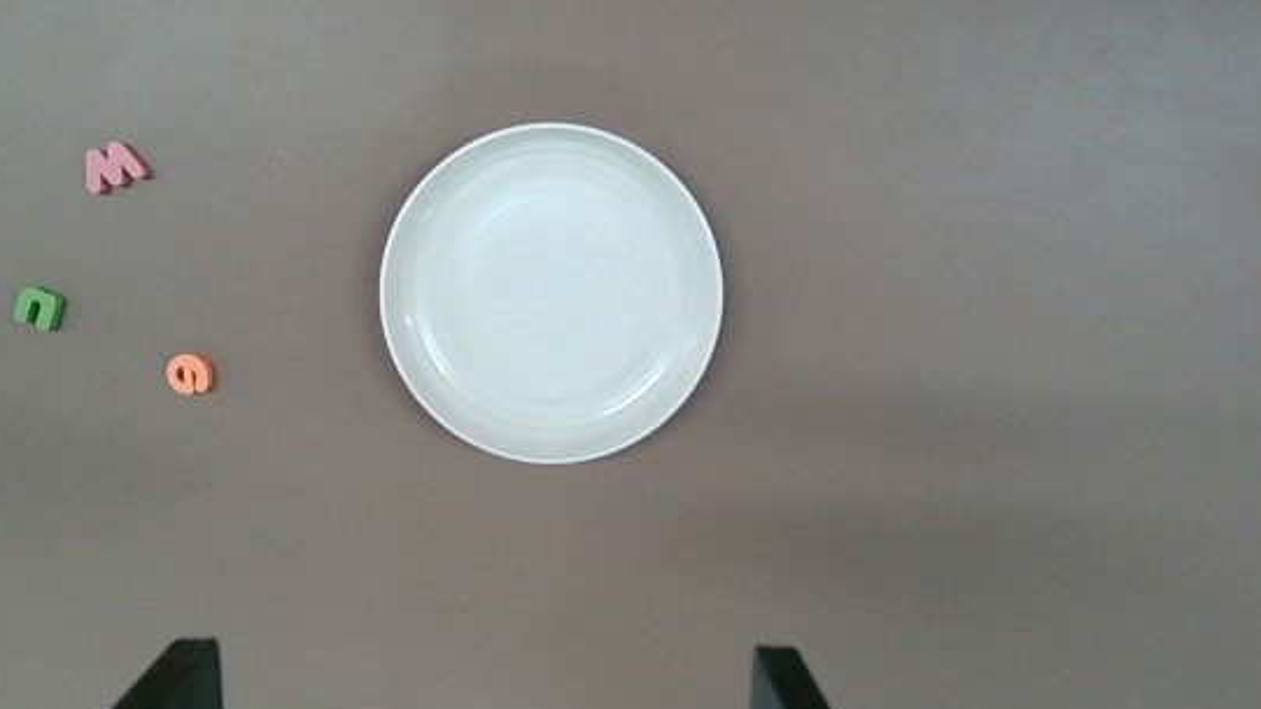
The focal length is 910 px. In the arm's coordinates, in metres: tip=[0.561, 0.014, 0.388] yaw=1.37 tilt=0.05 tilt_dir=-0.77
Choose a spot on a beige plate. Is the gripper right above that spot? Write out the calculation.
Beige plate: at (553, 292)
Where the gripper would land: (546, 334)
Error right in the picture ≈ 0.004 m
Error up in the picture ≈ 0.025 m
Picture right, in the arm's axes = (cos(yaw), sin(yaw)) = (cos(1.37), sin(1.37)) = (0.199, 0.980)
Picture up, in the arm's axes = (-sin(yaw), cos(yaw)) = (-0.980, 0.199)
Move = error right · picture right + error up · picture up = 0.004 · (0.199, 0.980) + 0.025 · (-0.980, 0.199) = (-0.024, 0.009) m
Target = tip + move = (0.561, 0.014) + (-0.024, 0.009) = (0.537, 0.023) m
Length of the move = √((-0.024)² + 0.009²) = 0.026 m
Lined up (within 0.02 m)? 0.026 ≥ 0.02, so no
